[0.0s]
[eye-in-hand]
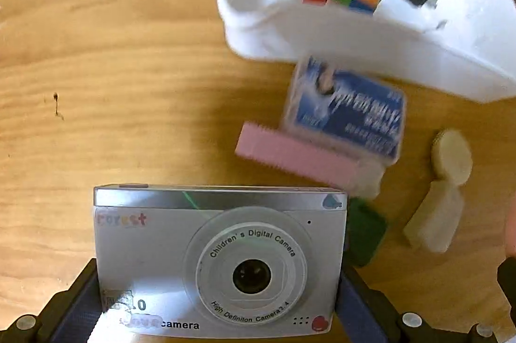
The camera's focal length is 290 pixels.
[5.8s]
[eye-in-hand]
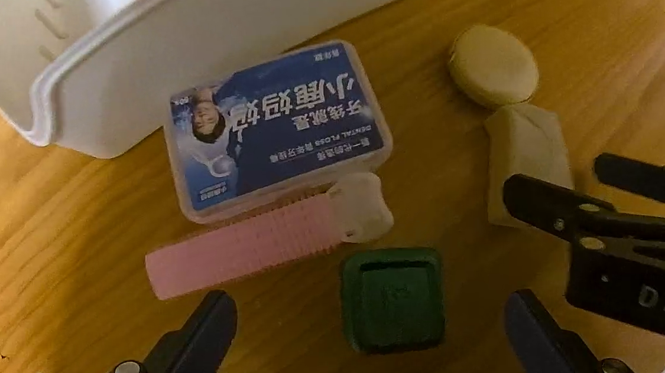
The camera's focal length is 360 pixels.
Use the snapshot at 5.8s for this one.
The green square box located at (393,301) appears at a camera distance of 0.121 m.
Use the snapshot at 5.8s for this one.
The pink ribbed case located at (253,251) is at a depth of 0.135 m.
